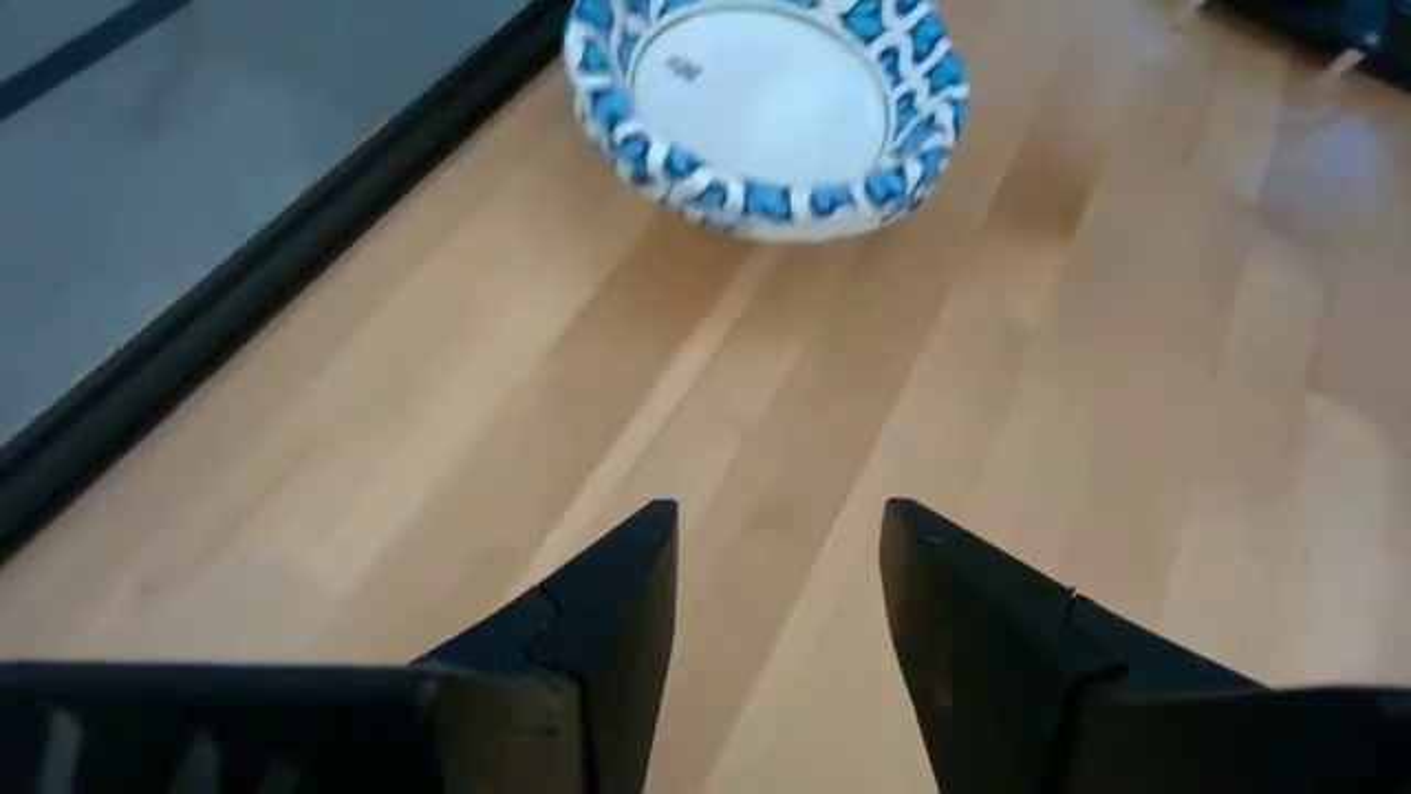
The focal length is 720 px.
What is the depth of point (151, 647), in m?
0.233
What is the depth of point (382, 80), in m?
1.418
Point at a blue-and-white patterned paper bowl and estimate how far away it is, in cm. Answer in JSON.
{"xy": [772, 109], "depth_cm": 36.1}
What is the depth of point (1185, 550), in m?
0.318
